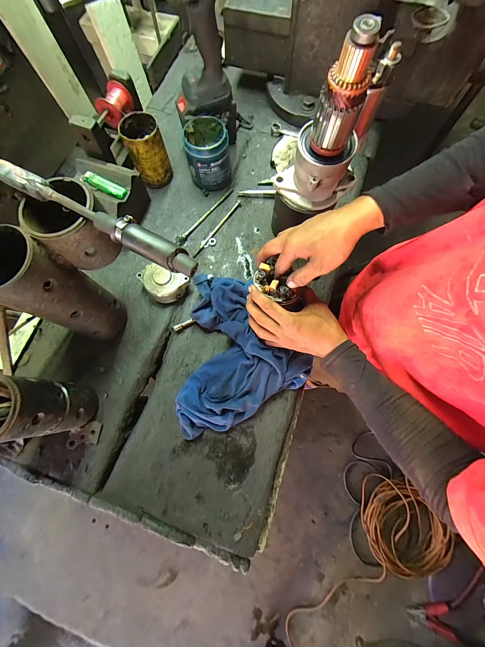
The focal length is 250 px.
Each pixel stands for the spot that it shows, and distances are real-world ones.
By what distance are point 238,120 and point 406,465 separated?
787 millimetres

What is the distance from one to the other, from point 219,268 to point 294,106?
1.485 feet

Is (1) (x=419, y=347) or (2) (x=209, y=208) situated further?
(2) (x=209, y=208)

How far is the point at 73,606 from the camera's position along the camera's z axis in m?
1.067

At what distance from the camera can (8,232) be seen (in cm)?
29.8

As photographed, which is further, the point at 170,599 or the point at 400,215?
the point at 170,599

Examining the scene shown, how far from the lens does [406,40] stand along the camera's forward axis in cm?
47.4

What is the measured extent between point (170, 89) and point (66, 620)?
201.2cm

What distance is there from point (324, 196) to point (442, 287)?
0.258 metres

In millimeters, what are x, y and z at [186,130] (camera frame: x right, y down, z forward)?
(-113, -391, 500)

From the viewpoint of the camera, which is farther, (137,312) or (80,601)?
(80,601)

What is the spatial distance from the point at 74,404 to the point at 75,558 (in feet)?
4.233

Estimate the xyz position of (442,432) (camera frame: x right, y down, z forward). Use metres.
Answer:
(0.246, 0.134, 0.304)

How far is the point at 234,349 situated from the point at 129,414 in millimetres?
232

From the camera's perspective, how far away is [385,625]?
101.6 centimetres

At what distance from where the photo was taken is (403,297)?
29.0cm

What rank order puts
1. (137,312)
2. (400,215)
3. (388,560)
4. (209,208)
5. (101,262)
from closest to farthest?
1. (400,215)
2. (101,262)
3. (137,312)
4. (209,208)
5. (388,560)

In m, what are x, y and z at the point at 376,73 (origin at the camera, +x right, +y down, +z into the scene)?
(0.166, -0.309, 0.306)

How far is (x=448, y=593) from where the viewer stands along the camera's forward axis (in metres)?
1.028

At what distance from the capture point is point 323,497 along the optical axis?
3.767 feet

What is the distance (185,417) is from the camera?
0.426 metres

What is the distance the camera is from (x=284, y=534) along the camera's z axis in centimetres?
111.9

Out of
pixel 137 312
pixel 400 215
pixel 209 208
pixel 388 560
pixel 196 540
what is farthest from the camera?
pixel 388 560
